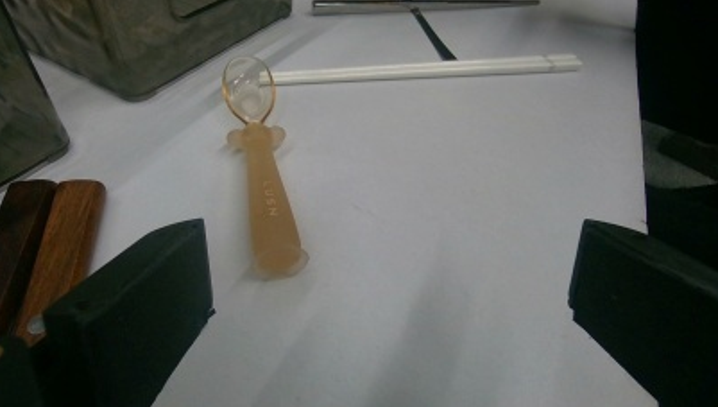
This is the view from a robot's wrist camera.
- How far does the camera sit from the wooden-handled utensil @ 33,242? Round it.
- Roughly 13 cm
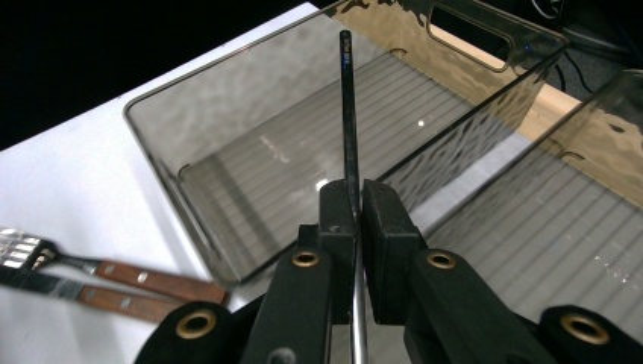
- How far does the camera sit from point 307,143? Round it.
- Roughly 28 cm
